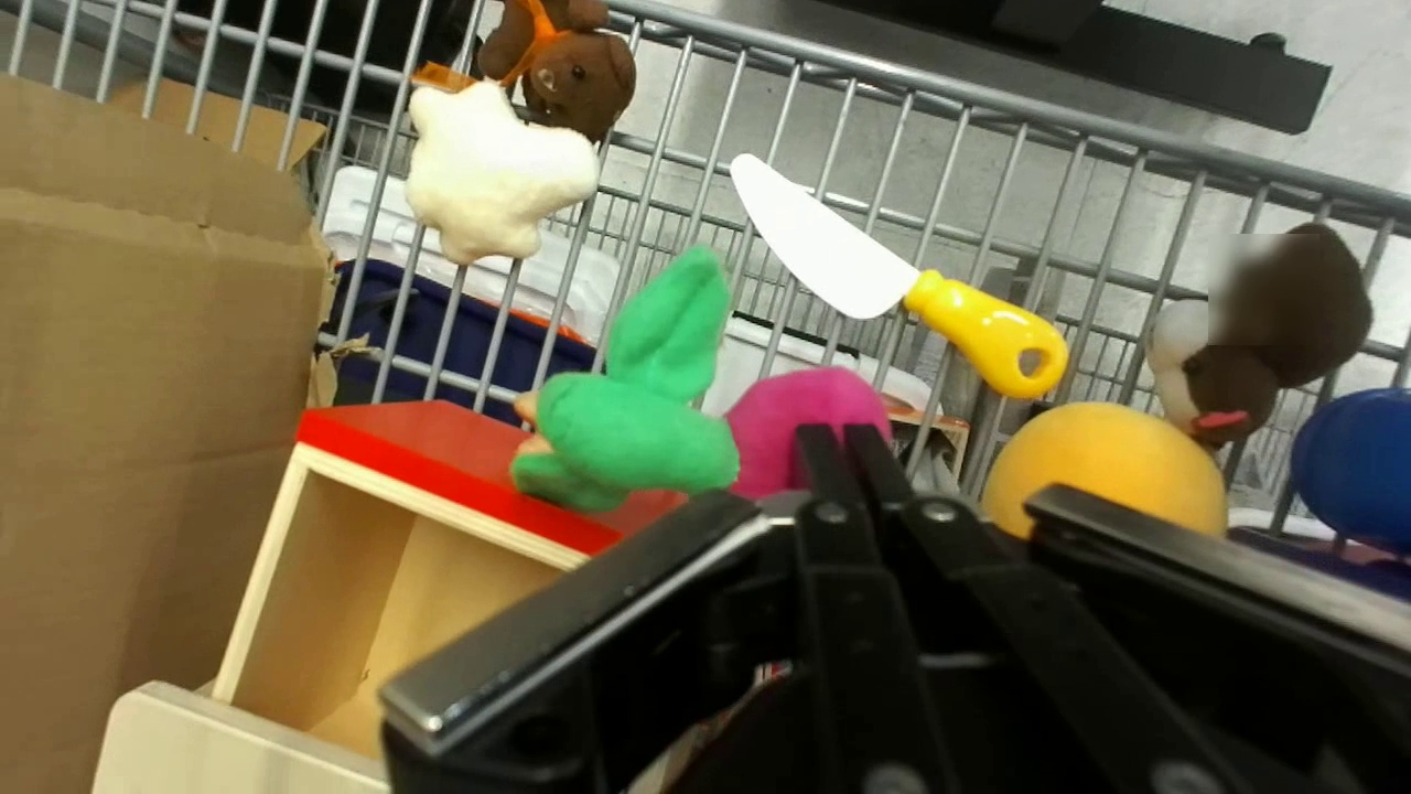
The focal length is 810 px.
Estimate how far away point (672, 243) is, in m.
0.950
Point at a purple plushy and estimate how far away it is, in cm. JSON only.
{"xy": [830, 398], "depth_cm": 18.2}
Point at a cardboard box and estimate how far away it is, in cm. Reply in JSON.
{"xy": [163, 271], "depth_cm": 24.4}
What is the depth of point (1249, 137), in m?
0.935
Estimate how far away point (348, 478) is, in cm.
21.1
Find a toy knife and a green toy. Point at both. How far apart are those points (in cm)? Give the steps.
Toy knife: pixel (840, 263), depth ≈ 28.2 cm
Green toy: pixel (629, 442), depth ≈ 16.2 cm
Offset across the image ≈ 8.4 cm
Depth offset = 28.2 − 16.2 = 12.0 cm
Total distance = √(offset across the image² + depth offset²) = √(8.4² + 12.0²) = 14.6 cm
